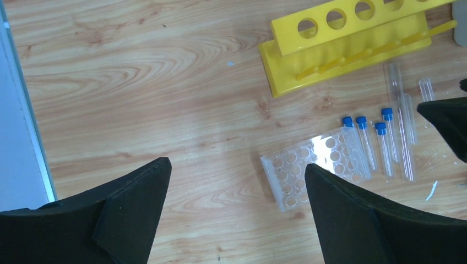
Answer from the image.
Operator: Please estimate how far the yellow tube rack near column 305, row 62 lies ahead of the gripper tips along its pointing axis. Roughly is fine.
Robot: around 0.21 m
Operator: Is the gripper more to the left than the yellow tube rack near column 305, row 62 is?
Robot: yes
